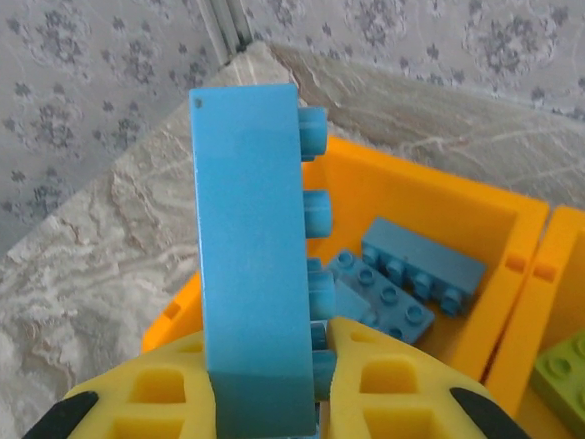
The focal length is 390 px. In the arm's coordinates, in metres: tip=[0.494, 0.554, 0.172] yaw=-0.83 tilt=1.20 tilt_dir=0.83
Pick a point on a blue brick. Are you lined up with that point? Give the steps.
Blue brick: at (250, 279)
Where the gripper would land if lowered vertically: (270, 347)
Error right in the image ~ 0.005 m, ignoring height (the point only appears left of the landing spot because of the viewpoint)
Error up in the image ~ -0.002 m
Image right, in the arm's axes = (cos(yaw), sin(yaw)) = (cos(-0.83), sin(-0.83)) = (0.675, -0.738)
Image up, in the arm's axes = (-sin(yaw), cos(yaw)) = (0.738, 0.675)
Move = error right * image right + error up * image up = 0.005 * (0.675, -0.738) + (-0.002) * (0.738, 0.675) = (0.002, -0.005) m
New position = tip + move = (0.494, 0.554) + (0.002, -0.005) = (0.496, 0.549) m
Length of the move = sqrt(0.002**2 + (-0.005)**2) = 0.005 m
Lined up (within 0.02 m)? 0.005 < 0.02, so yes
